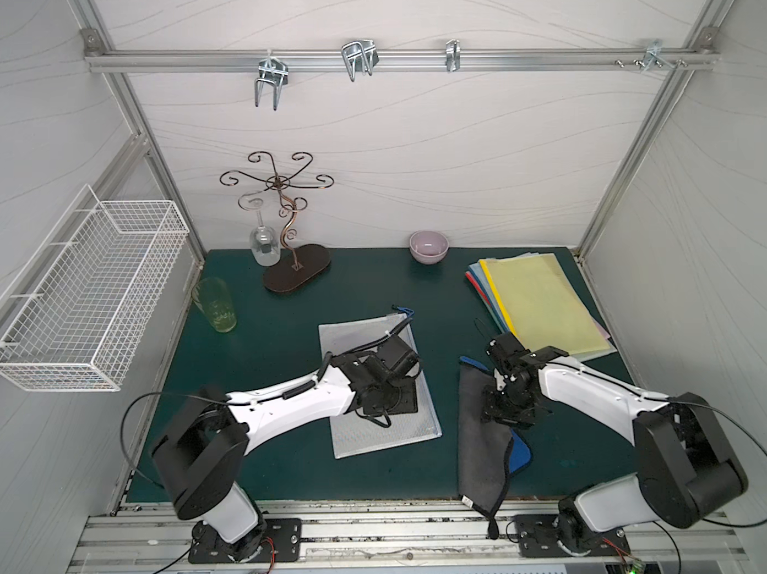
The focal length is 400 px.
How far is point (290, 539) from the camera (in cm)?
74.6
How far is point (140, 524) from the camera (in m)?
0.780
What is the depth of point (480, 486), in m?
0.809
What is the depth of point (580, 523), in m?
0.655
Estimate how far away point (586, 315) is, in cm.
108.5
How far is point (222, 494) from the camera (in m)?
0.459
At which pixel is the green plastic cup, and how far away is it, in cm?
(212, 297), 100.9 cm
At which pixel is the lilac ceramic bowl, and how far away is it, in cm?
(426, 248), 121.4 cm
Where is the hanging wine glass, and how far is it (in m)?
(264, 250), 0.995 m
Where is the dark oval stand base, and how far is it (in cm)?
(298, 268), 118.5 cm
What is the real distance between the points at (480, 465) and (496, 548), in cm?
14.6
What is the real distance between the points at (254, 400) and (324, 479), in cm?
41.7
